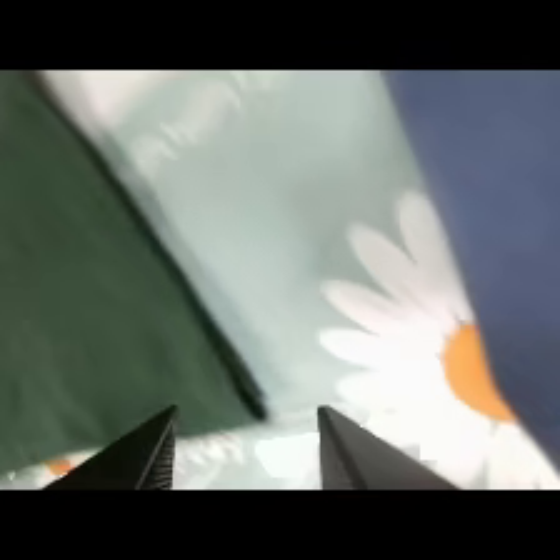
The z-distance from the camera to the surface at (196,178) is 8.4 inches.
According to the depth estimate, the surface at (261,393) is 10.0 inches from the camera.
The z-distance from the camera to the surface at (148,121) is 8.3 inches.
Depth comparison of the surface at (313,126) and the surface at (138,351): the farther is the surface at (138,351).
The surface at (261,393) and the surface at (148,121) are 4.8 inches apart.
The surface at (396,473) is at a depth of 5.5 inches.
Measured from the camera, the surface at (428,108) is 6.1 inches away.
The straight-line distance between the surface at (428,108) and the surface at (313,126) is 1.4 inches.
